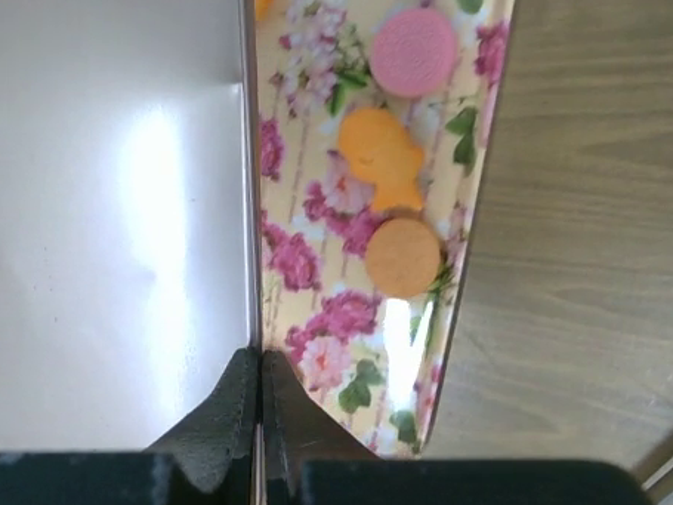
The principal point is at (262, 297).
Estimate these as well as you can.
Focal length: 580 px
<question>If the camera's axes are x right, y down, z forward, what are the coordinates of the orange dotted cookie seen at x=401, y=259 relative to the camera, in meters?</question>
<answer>[0.076, -0.020, 0.318]</answer>
